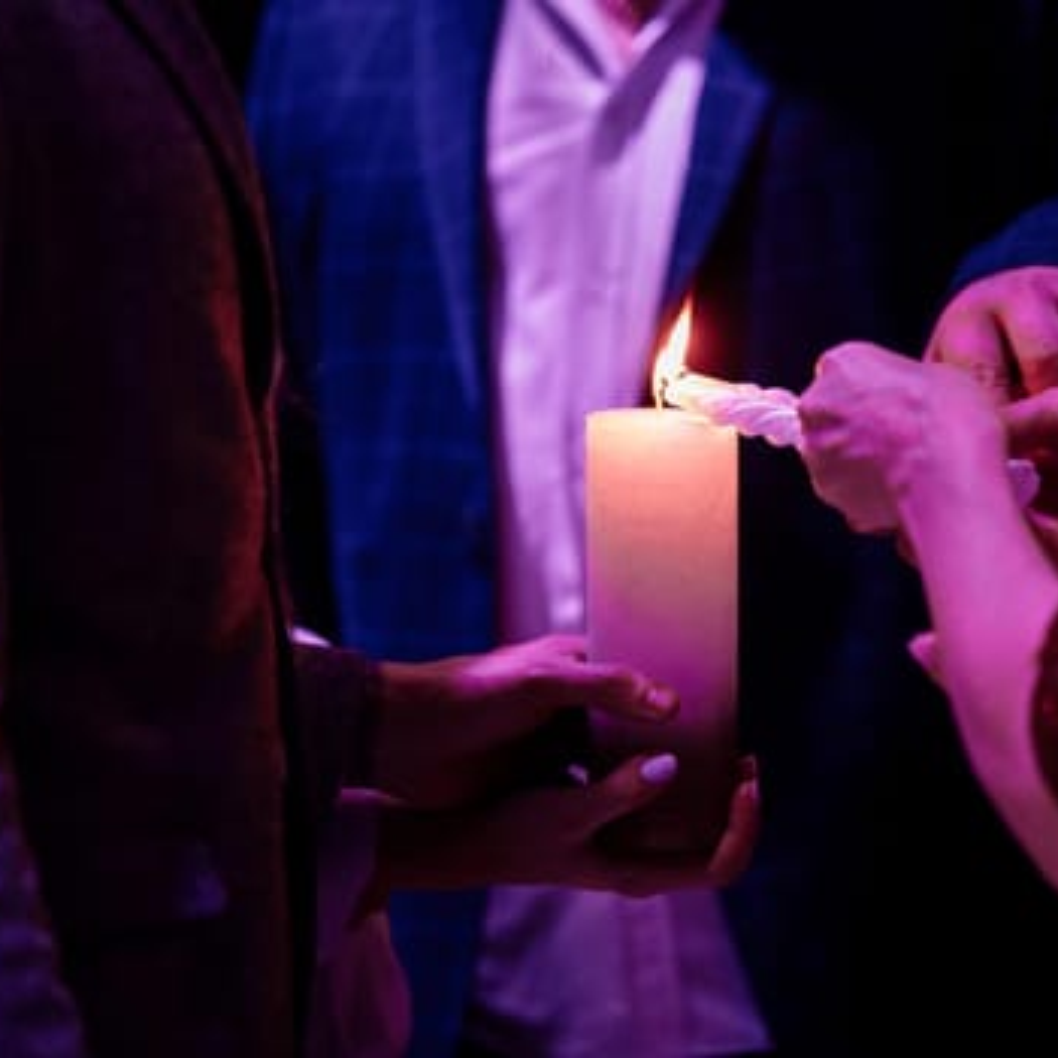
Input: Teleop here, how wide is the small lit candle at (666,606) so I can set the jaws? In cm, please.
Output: around 6 cm
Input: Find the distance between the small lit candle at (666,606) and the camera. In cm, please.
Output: around 127 cm
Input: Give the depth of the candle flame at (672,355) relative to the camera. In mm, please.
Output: around 1291 mm
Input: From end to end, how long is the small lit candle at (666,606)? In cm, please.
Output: around 22 cm
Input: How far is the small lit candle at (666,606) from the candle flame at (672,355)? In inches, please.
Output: around 4 in
